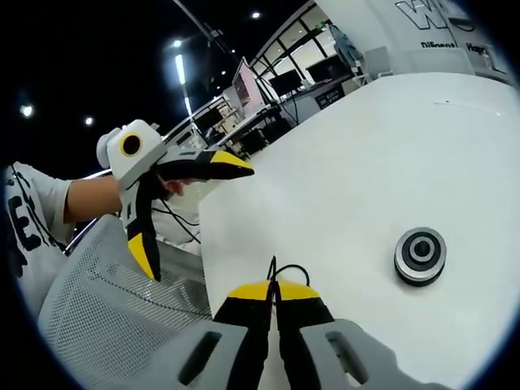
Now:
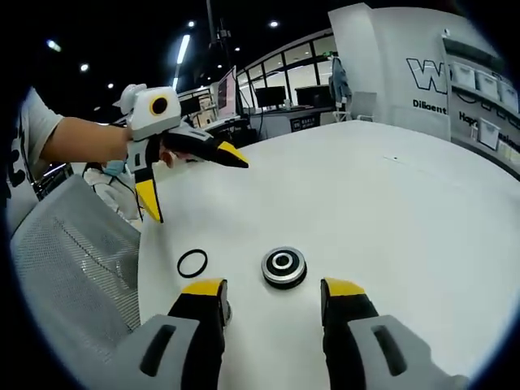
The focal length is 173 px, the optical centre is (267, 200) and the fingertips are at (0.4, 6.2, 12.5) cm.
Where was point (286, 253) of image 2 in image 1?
[425, 237]
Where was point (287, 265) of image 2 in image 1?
[428, 255]
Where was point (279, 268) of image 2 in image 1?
[418, 260]
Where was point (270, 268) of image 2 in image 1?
[408, 260]
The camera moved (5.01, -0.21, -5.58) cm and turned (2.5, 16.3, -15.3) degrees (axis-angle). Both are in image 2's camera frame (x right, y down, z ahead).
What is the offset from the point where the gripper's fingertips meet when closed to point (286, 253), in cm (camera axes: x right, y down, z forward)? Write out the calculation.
Match in image 1: (425, 237)
Lens distortion: too large to triangulate
Depth ≈ 16.3 cm
Right of the camera ≈ 1.9 cm
Down from the camera ≈ 5.2 cm
From the fingertips = (right, down, depth) - fingertips = (1.9, 5.2, 16.3) - (0.4, 6.2, 12.5) = (1.5, -1.0, 3.8) cm
Between the fingers? no
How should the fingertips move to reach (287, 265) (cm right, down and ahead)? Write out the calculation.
Match in image 1: (428, 255)
Lens distortion: too large to triangulate
Depth ≈ 14.8 cm
Right of the camera ≈ 1.8 cm
Down from the camera ≈ 5.9 cm
From the fingertips = (right, down, depth) - fingertips = (1.8, 5.9, 14.8) - (0.4, 6.2, 12.5) = (1.4, -0.3, 2.3) cm
Between the fingers? no
